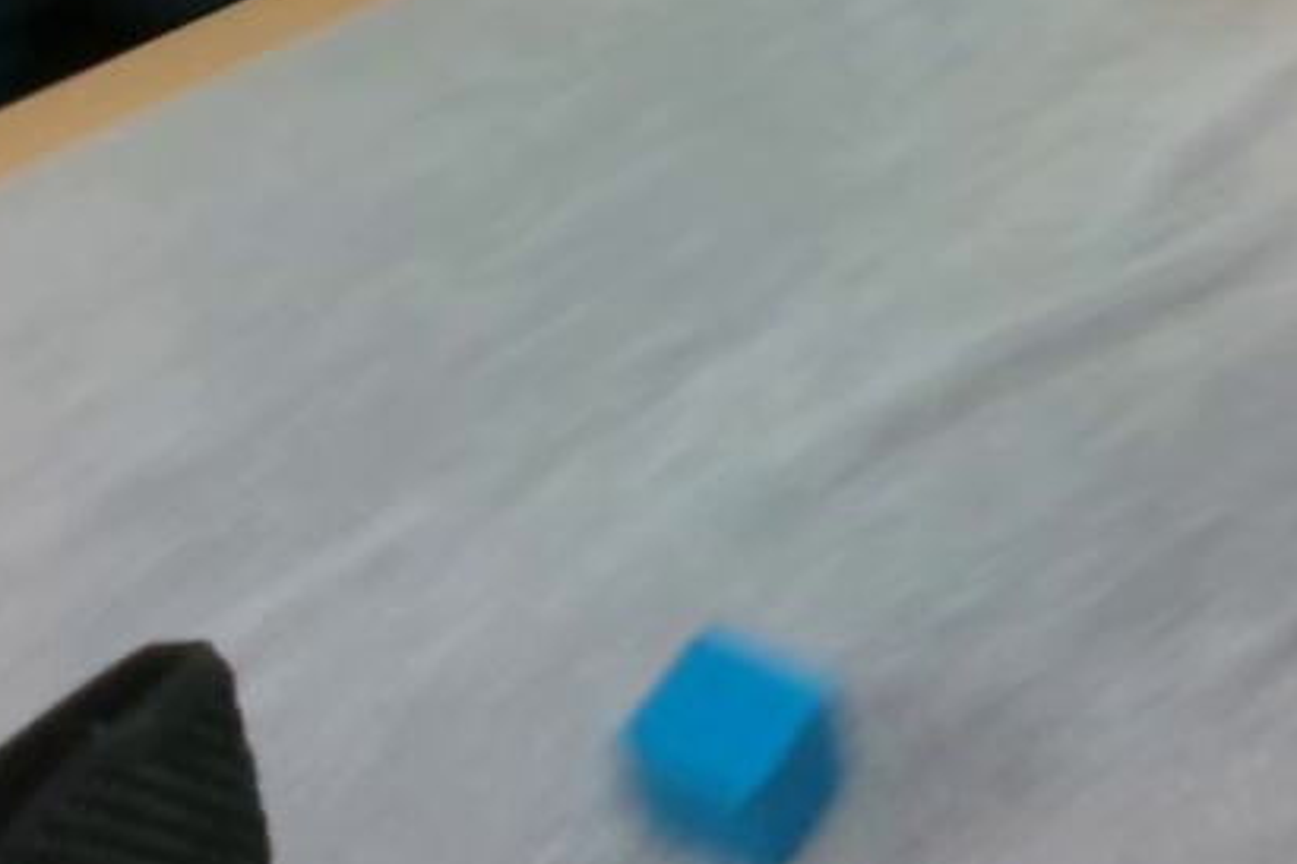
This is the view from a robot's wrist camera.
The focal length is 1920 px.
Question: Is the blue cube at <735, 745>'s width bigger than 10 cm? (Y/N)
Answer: N

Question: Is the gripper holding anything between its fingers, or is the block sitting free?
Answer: The block is sitting free, and the visible gripper finger isn't touching it.

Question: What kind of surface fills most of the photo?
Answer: A pale grey, slightly wrinkled surface

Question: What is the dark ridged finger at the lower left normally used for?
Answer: Gripping and picking things up

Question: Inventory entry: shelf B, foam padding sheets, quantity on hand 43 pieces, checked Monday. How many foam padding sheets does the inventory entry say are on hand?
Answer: The entry lists 43 pieces on hand.

